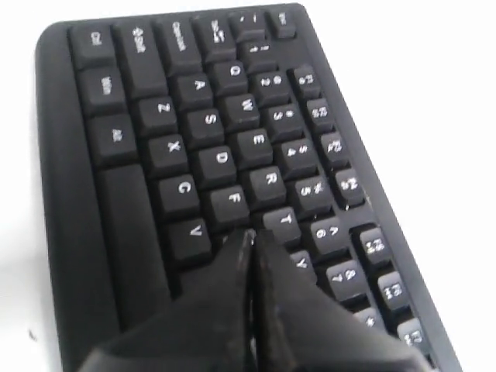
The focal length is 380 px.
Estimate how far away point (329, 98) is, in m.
0.19
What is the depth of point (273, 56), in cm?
19.5
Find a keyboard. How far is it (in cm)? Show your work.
Location: (191, 127)
Edges: (45, 211), (382, 187)
Size in pixels = √((382 − 45)² + (211 − 187)²) = 338 px
Real size ≈ 14.6 cm
Depth = focal length × real size / size in pixels = 380 × 14.6 / 338 = 16.4 cm
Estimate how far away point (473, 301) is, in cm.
19.6
